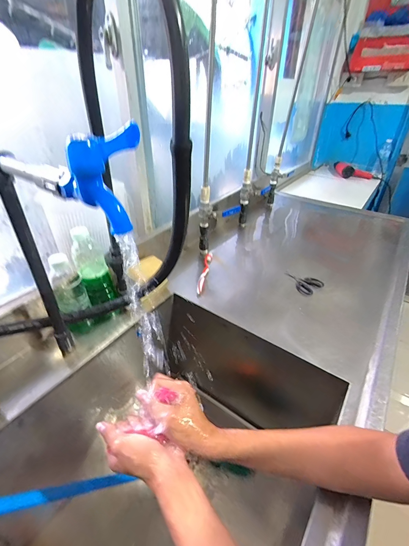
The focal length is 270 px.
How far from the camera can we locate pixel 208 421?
0.370 meters

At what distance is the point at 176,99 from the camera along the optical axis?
0.287 meters

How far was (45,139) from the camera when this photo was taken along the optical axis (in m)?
0.550

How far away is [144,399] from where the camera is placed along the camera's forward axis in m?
0.378

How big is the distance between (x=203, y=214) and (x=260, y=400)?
0.548 meters

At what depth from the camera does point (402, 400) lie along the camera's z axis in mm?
2236

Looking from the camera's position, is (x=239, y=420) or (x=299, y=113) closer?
(x=239, y=420)

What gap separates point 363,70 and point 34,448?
2.183 metres

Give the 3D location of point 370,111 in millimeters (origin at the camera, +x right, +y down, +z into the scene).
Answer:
(1015, -987, 1649)

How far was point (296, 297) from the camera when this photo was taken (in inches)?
26.91

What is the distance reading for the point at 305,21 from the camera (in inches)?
57.54

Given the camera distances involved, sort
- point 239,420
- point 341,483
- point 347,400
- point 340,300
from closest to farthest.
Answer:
point 341,483 < point 347,400 < point 340,300 < point 239,420

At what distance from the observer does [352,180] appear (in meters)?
1.671

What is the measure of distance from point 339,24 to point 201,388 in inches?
74.09

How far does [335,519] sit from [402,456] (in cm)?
13.4

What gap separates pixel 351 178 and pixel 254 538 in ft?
5.814

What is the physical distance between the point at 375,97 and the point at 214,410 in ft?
6.452

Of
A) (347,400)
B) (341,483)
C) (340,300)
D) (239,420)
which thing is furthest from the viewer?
(239,420)

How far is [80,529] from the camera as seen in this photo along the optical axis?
1.887 feet

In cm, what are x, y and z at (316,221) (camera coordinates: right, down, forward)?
(51.4, -23.7, 123.0)

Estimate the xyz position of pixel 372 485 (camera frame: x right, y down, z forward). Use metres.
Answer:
(0.203, 0.255, 0.324)

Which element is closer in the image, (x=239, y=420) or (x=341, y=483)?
(x=341, y=483)

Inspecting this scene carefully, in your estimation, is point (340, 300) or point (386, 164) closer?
point (340, 300)
